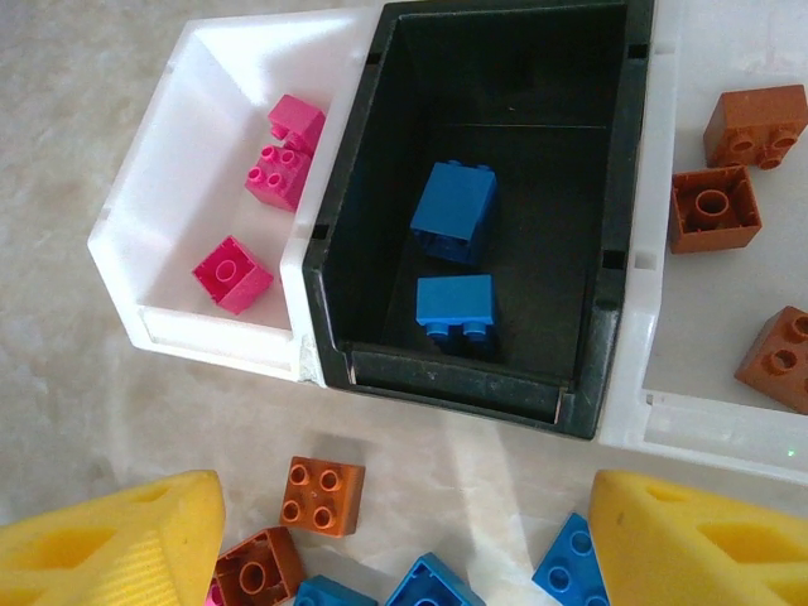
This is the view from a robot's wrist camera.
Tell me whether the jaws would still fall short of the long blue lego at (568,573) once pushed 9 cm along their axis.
no

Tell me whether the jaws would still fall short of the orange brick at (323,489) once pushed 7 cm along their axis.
yes

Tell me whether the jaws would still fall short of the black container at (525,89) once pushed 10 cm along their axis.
yes

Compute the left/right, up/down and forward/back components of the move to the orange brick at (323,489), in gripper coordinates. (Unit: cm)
The TCP reaches the orange brick at (323,489) after a tool-frame translation of 3.7 cm left, 10.1 cm down and 10.0 cm forward.

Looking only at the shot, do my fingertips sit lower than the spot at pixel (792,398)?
Yes.

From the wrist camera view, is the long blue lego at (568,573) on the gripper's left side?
no

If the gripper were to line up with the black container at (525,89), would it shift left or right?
Right, judging by the image.

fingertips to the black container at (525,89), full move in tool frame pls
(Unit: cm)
You'd move 6.3 cm right, 6.4 cm up and 20.9 cm forward.

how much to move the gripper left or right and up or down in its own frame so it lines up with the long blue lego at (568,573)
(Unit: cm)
The in-plane displacement from the gripper axis to the long blue lego at (568,573) amounts to 6.3 cm right and 10.1 cm down.

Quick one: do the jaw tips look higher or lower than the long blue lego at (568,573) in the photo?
The jaw tips are higher in the photo.

